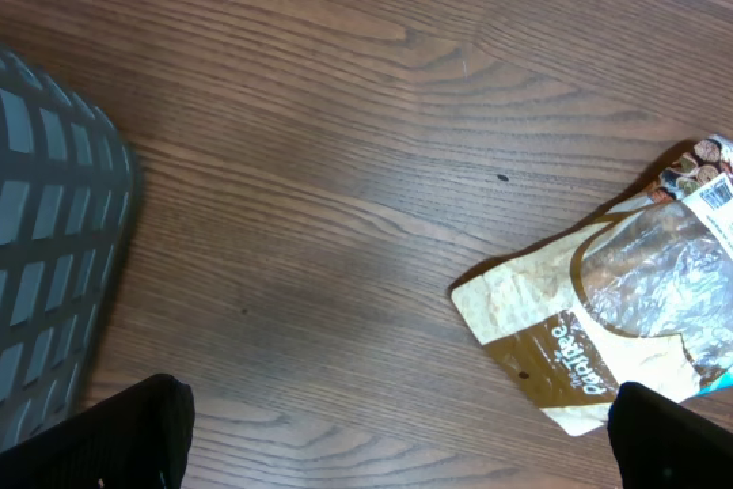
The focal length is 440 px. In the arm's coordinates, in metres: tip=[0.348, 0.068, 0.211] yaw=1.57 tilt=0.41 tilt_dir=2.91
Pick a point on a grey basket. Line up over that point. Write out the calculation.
Grey basket: pixel (50, 177)
Going straight down, the gripper lands at: (365, 276)
Gap right in the picture ≈ -0.136 m
Gap up in the picture ≈ 0.056 m
Picture right, in the arm's axes = (cos(yaw), sin(yaw)) = (cos(1.57), sin(1.57)) = (0.001, 1.000)
Picture up, in the arm's axes = (-sin(yaw), cos(yaw)) = (-1.000, 0.001)
Move = gap right * picture right + gap up * picture up = -0.136 * (0.001, 1.000) + 0.056 * (-1.000, 0.001) = (-0.056, -0.136) m
Target = tip + move = (0.348, 0.068) + (-0.056, -0.136) = (0.292, -0.068) m
Length of the move = sqrt((-0.056)^2 + (-0.136)^2) = 0.147 m
Lined up already (within 0.02 m)? 0.147 >= 0.02, so no
